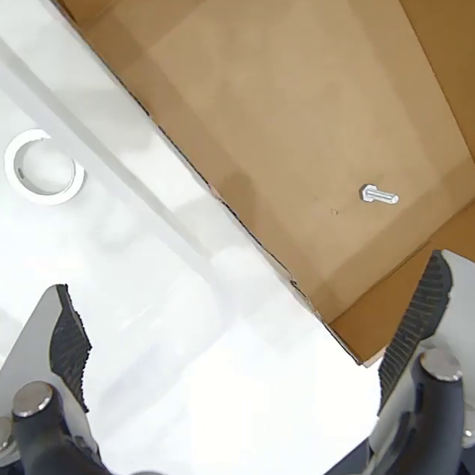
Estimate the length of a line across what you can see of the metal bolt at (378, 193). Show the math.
Real size ≈ 3.3 cm
Endpoints: (359, 192), (398, 196)
Size in pixels = √((398 − 359)² + (196 − 192)²) = 39 px
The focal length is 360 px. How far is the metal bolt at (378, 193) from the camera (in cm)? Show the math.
Distance from the camera = focal length × real size ÷ size in pixels = 360 × 3.3 ÷ 39 = 30.5 cm
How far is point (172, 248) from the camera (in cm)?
28.8
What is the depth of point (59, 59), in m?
0.232
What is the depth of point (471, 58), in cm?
25.5
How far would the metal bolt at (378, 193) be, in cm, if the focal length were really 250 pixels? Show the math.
Distance from the camera = focal length × real size ÷ size in pixels = 250 × 3.3 ÷ 39 = 21.2 cm
